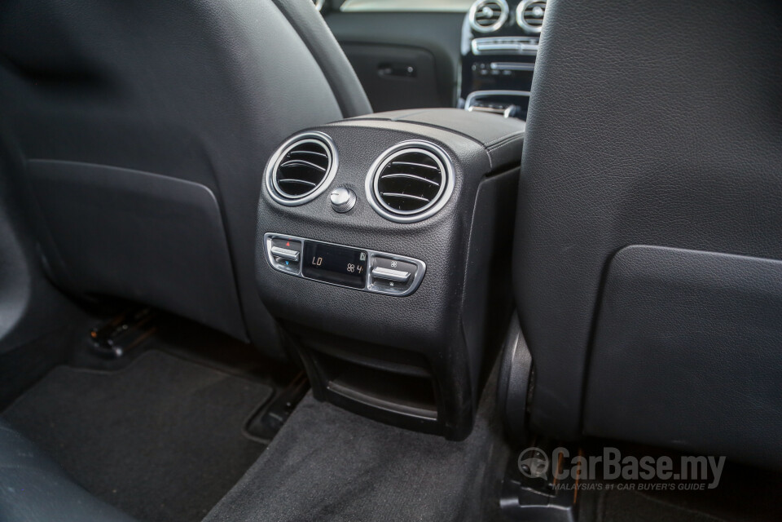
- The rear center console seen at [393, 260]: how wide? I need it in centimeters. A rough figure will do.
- Somewhere near 25 cm.
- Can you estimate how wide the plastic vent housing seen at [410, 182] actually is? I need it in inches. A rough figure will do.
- Somewhere near 3 in.
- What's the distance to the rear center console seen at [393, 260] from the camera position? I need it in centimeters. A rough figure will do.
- The depth is 66 cm.
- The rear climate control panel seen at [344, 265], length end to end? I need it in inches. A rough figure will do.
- 6 in end to end.
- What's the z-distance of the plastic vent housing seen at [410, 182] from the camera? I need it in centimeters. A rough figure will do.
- Roughly 66 cm from the viewpoint.
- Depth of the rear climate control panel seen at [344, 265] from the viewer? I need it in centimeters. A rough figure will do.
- Roughly 69 cm.
